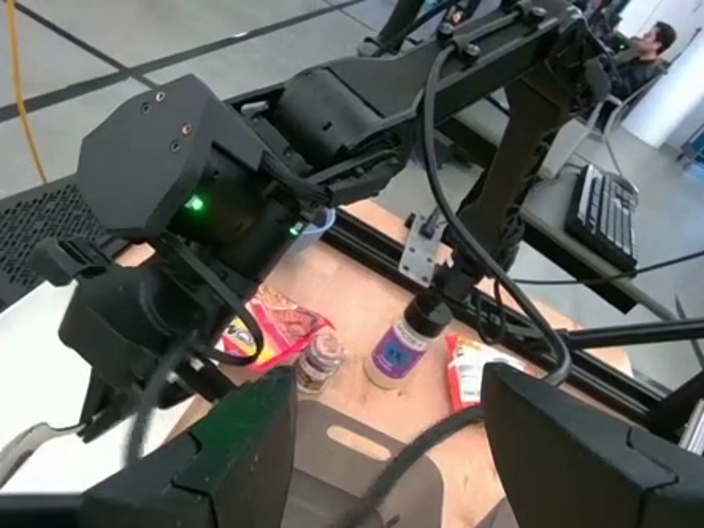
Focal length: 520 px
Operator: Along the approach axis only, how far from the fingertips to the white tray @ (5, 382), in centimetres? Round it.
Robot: 18 centimetres or so.
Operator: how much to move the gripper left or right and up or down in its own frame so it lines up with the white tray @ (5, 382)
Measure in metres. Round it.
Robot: The gripper should go 0.22 metres left and 0.11 metres down.
